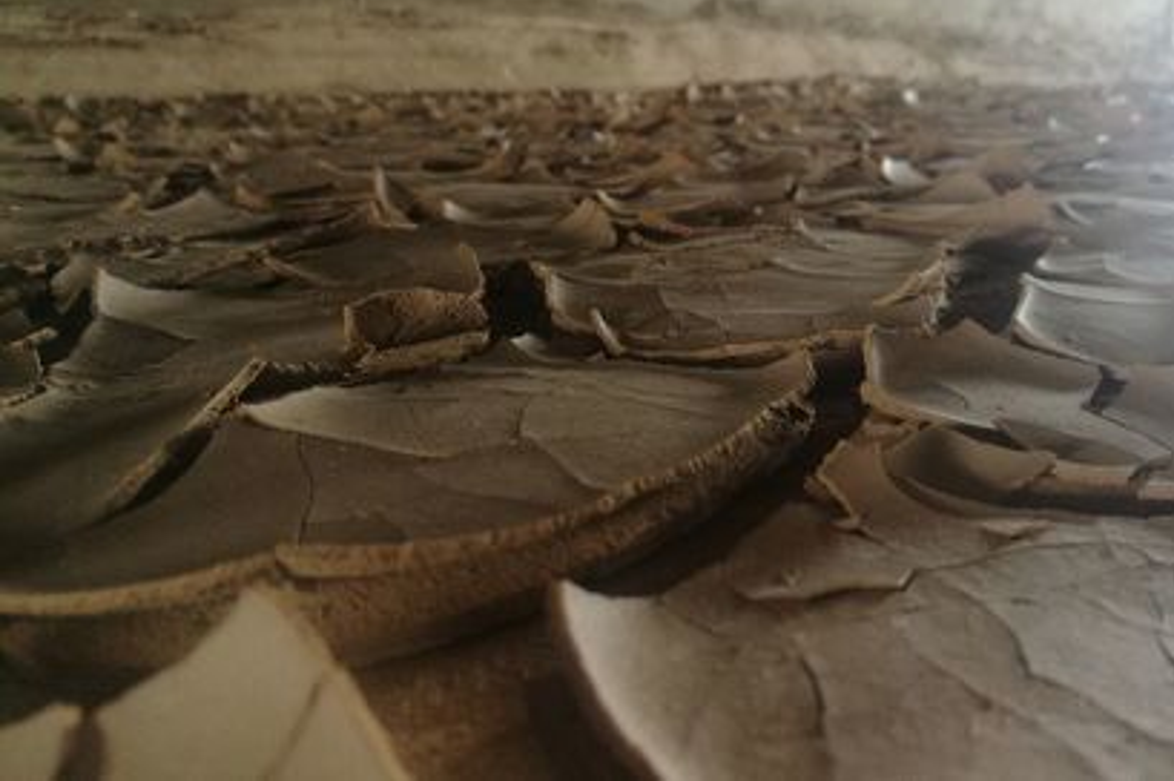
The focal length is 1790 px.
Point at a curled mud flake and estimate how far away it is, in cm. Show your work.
Location: (411, 317)
Opposite edges: (345, 325), (483, 311)
Size in the image = √((483 − 345)² + (325 − 311)²) = 139 px
Actual size ≈ 5.5 cm
Depth = focal length × actual size / size in the image = 1790 × 5.5 / 139 = 70.8 cm
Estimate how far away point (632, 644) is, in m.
0.509
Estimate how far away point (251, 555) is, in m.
0.514
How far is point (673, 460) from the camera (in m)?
0.577
